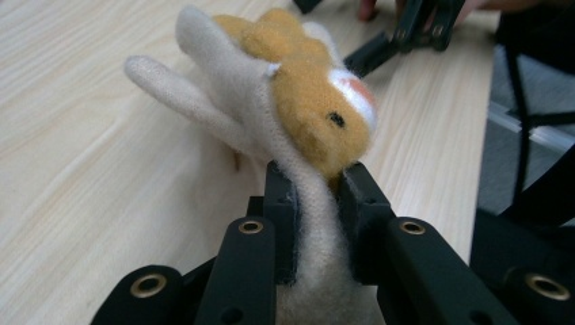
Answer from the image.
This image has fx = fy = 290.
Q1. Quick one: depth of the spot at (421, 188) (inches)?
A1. 7.6

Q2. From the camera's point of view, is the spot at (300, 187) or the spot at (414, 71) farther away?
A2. spot at (414, 71)

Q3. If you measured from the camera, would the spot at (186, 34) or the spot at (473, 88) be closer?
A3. spot at (186, 34)

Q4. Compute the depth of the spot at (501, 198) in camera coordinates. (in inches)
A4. 34.2

